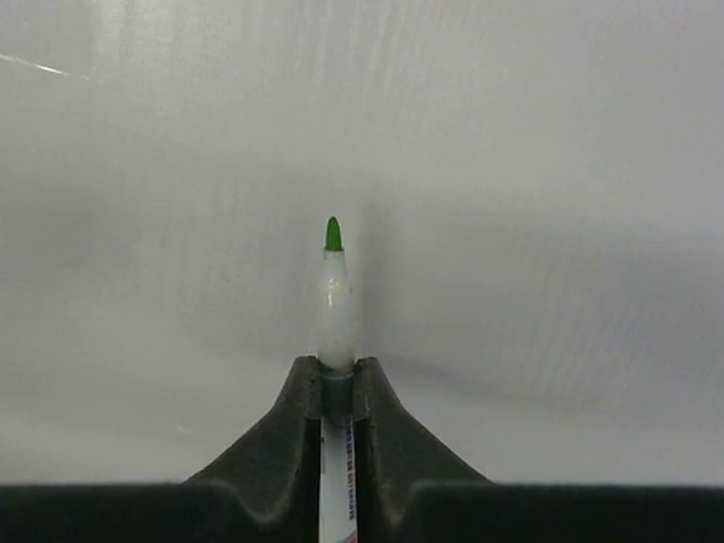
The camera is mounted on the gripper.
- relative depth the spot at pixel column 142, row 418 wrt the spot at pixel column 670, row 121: 3.4 centimeters
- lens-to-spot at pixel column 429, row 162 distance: 14.6 centimeters
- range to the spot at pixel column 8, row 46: 14.1 centimeters
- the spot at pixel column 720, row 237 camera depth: 14.8 centimeters
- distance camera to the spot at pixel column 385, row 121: 14.3 centimeters
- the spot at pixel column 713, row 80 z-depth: 13.7 centimeters
